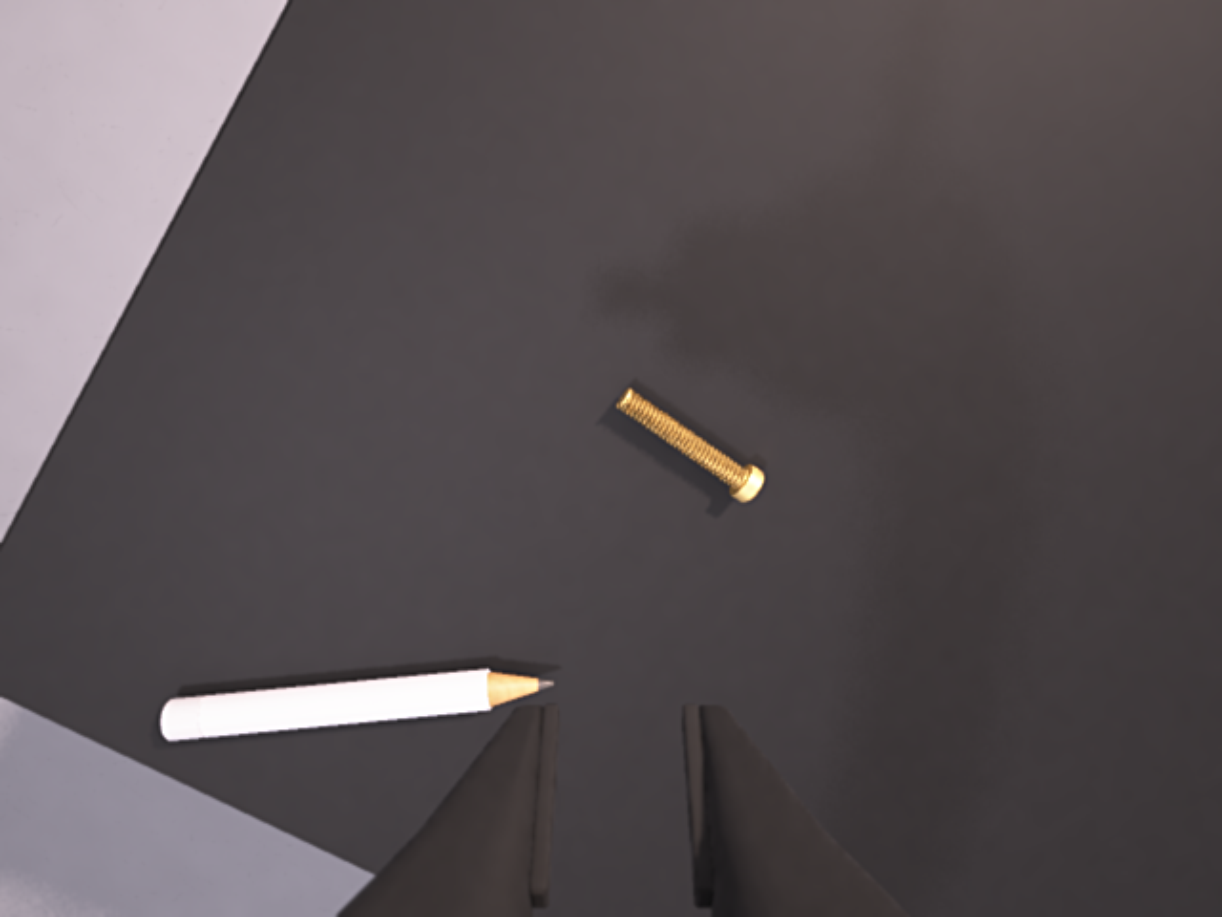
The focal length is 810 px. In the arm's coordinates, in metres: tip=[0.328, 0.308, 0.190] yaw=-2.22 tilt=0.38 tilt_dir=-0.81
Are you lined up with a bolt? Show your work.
Bolt: pixel (694, 446)
Going straight down, the gripper lands at: (590, 435)
Error right in the picture ≈ 0.033 m
Error up in the picture ≈ -0.001 m
Picture right, in the arm's axes = (cos(yaw), sin(yaw)) = (cos(-2.22), sin(-2.22)) = (-0.605, -0.797)
Picture up, in the arm's axes = (-sin(yaw), cos(yaw)) = (0.797, -0.605)
Move = error right × picture right + error up × picture up = 0.033 × (-0.605, -0.797) + (-0.001) × (0.797, -0.605) = (-0.021, -0.026) m
Goal = tip + move = (0.328, 0.308) + (-0.021, -0.026) = (0.307, 0.282) m
Distance to move = √((-0.021)² + (-0.026)²) = 0.033 m
Lined up (within 0.02 m)? 0.033 ≥ 0.02, so no
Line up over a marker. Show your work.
Marker: pixel (342, 703)
Going straight down, the gripper lands at: (590, 435)
Error right in the picture ≈ -0.090 m
Error up in the picture ≈ -0.093 m
Picture right, in the arm's axes = (cos(yaw), sin(yaw)) = (cos(-2.22), sin(-2.22)) = (-0.605, -0.797)
Picture up, in the arm's axes = (-sin(yaw), cos(yaw)) = (0.797, -0.605)
Move = error right × picture right + error up × picture up = -0.090 × (-0.605, -0.797) + (-0.093) × (0.797, -0.605) = (-0.020, 0.128) m
Goal = tip + move = (0.328, 0.308) + (-0.020, 0.128) = (0.308, 0.436) m
Distance to move = √((-0.020)² + 0.128²) = 0.130 m
Lined up before moving (within 0.02 m)? 0.130 ≥ 0.02, so no
